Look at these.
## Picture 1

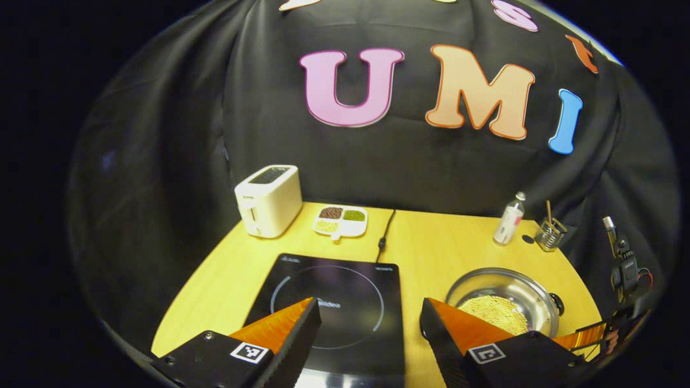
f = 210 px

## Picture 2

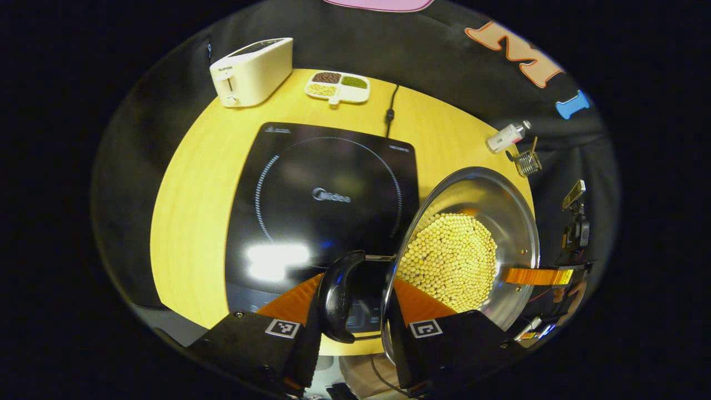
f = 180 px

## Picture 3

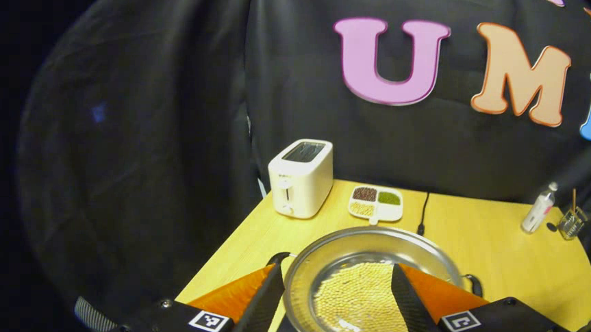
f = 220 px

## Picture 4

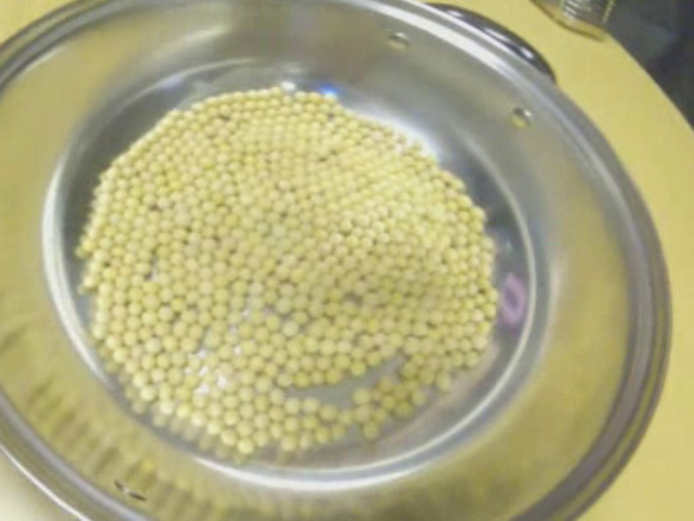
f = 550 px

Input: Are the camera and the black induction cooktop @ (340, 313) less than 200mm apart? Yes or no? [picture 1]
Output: no
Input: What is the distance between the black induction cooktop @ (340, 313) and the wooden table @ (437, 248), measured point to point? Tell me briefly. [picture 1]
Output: Straight line: 340mm.
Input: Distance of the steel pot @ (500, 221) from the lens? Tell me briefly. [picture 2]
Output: Roughly 192mm.
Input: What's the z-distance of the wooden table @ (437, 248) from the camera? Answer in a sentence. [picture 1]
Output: Its depth is about 499mm.
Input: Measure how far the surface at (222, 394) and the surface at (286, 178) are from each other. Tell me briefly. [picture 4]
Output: 121mm or so.
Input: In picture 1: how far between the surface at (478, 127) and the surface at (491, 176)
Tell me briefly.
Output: approx 190mm
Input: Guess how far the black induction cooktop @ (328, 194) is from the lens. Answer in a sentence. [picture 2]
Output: The camera is 231mm from the black induction cooktop @ (328, 194).
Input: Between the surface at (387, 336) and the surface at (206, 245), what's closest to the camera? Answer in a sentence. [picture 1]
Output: I'd say the surface at (387, 336).
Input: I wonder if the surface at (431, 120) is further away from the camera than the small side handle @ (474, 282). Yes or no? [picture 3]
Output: yes
